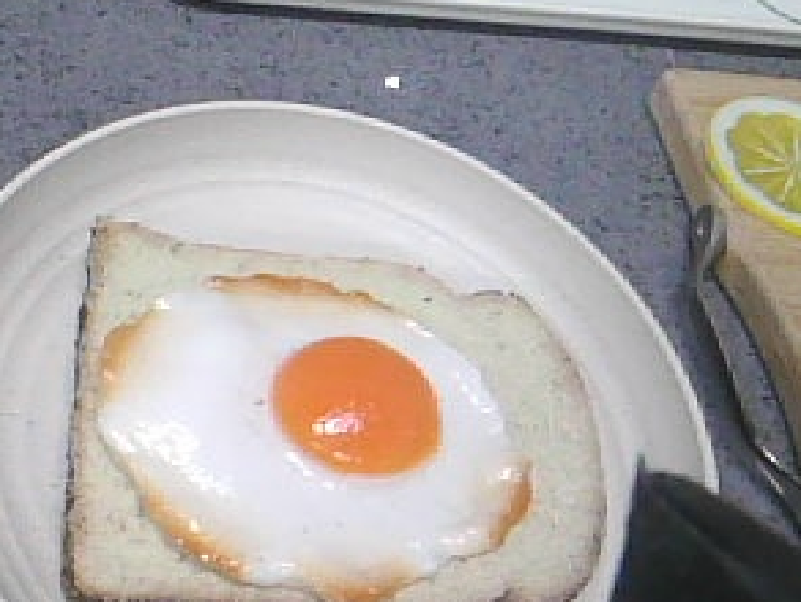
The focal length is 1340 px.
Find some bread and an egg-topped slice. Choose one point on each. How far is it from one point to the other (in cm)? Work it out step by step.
Bread: pixel (127, 573), depth ~ 29.5 cm
Egg-topped slice: pixel (291, 425), depth ~ 31.7 cm
Gap in the image plane ~ 4.8 cm
Depth gap = 31.7 - 29.5 = 2.2 cm
Distance = sqrt(gap in the image plane**2 + depth gap**2) = sqrt(4.8**2 + 2.2**2) = 5.3 cm
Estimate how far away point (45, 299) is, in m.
0.350
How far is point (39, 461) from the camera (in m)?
0.322
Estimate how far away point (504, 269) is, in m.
0.379
